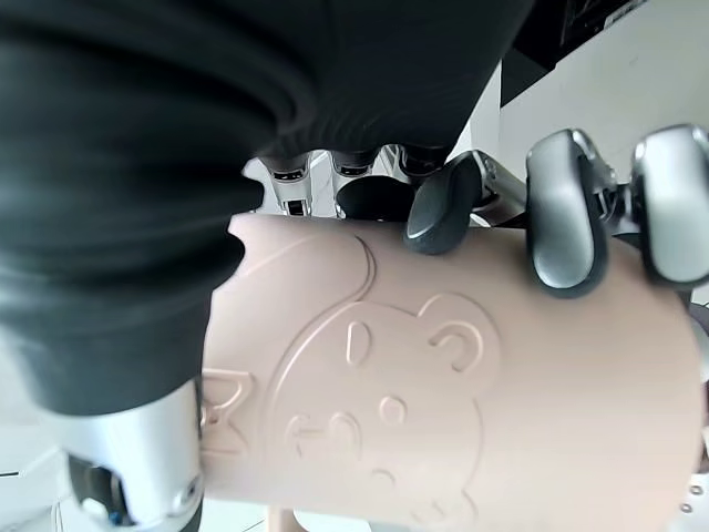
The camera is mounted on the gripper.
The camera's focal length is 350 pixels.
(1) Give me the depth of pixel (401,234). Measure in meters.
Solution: Roughly 0.096 m from the viewpoint.
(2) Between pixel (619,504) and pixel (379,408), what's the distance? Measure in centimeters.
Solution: 6.0 cm
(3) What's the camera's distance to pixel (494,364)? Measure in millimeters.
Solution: Somewhere near 84 mm.
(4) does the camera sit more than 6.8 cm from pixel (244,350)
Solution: yep
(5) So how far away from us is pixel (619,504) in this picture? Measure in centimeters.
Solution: About 8.2 cm from the camera.
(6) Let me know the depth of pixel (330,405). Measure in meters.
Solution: It's about 0.086 m away.
